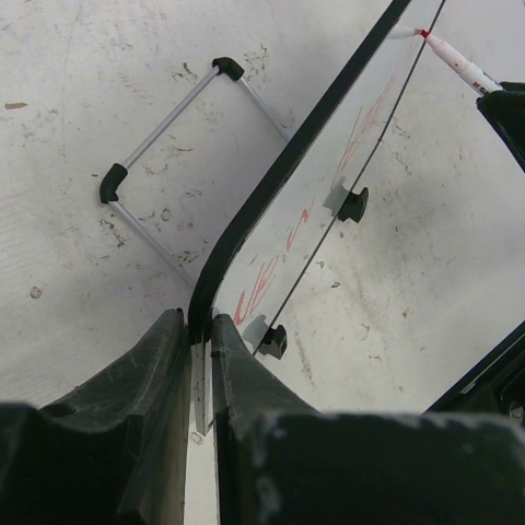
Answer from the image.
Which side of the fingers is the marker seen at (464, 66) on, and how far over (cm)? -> right: 14.9 centimeters
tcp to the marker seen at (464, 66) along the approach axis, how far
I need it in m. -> roughly 0.186 meters
